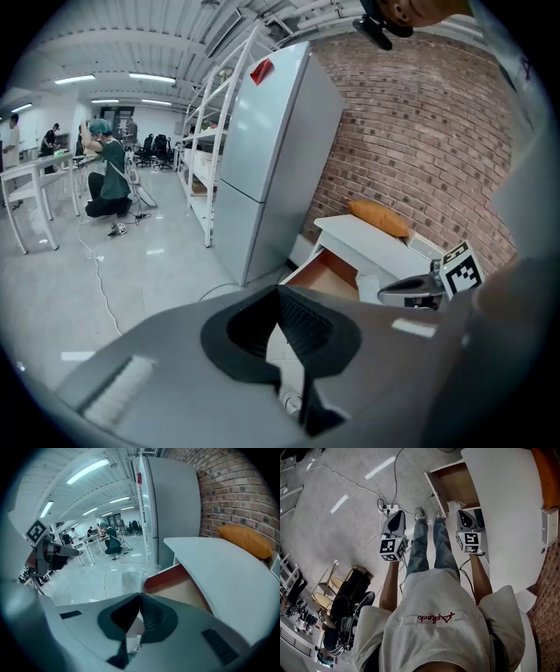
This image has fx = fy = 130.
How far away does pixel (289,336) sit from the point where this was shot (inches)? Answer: From the viewpoint of this photo, pixel (289,336) is 3.4 in away.
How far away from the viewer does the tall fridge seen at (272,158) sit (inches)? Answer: In this image, the depth of the tall fridge seen at (272,158) is roughly 21.1 in.
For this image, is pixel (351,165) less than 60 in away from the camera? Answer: Yes.
